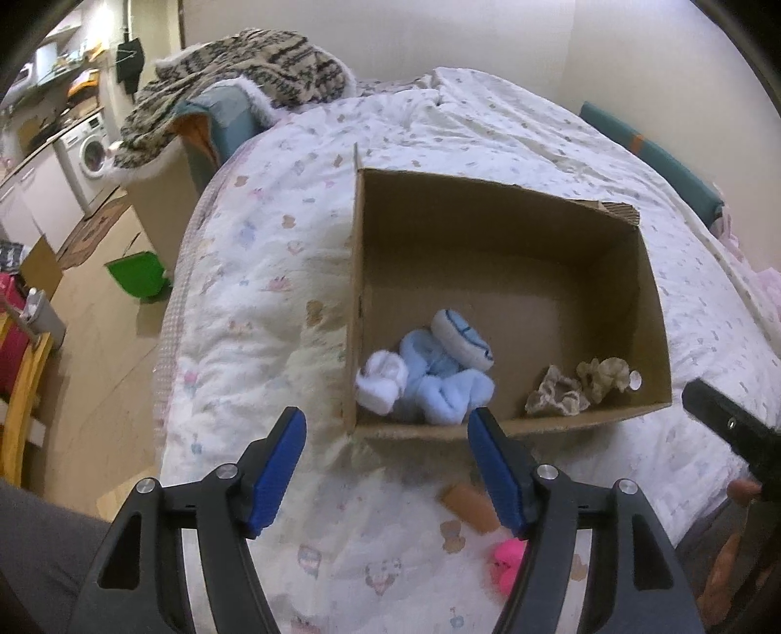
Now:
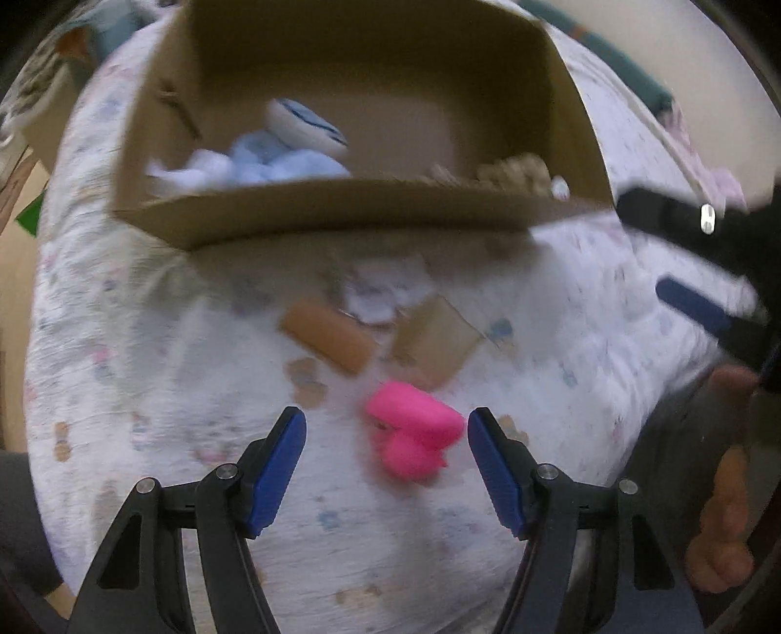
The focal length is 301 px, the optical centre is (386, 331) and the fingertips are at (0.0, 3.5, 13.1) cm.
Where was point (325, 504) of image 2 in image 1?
[455, 611]
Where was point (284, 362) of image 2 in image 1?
[438, 523]
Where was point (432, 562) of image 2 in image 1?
out of view
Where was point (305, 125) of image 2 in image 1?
[469, 345]
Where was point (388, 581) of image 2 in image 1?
out of view
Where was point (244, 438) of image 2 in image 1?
[405, 571]
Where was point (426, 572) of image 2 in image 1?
out of view
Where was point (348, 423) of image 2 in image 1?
[476, 562]
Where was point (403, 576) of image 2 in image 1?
out of view
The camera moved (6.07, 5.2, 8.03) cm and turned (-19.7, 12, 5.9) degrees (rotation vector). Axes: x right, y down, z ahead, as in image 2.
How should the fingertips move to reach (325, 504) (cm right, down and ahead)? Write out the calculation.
Match in image 1: (455, 611)
Lens distortion: too large to triangulate
Depth ≈ 12.9 cm
Right of the camera ≈ -3.0 cm
Down from the camera ≈ 8.5 cm
Offset = (right, down, depth) - fingertips = (-3.0, 8.5, 12.9) - (0.0, 3.5, 13.1) = (-3.0, 5.0, -0.2) cm
Between the fingers? no
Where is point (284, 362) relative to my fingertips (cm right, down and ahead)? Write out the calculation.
Match in image 1: (438, 523)
Lens distortion: too large to triangulate
Depth ≈ 15.6 cm
Right of the camera ≈ -5.5 cm
Down from the camera ≈ 1.7 cm
Offset = (right, down, depth) - fingertips = (-5.5, 1.7, 15.6) - (0.0, 3.5, 13.1) = (-5.5, -1.8, 2.5) cm
Between the fingers? no
